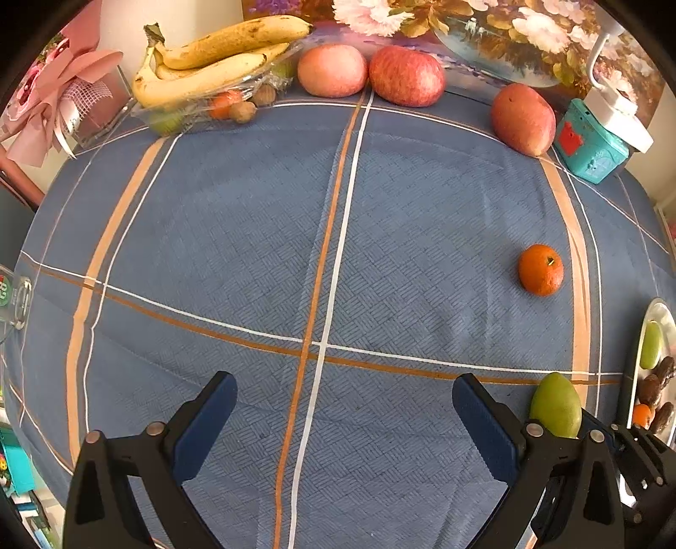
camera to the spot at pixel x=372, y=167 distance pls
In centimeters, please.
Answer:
18.3 cm
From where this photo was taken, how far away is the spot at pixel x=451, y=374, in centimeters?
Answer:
14.2 cm
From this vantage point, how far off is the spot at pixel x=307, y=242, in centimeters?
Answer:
16.7 cm
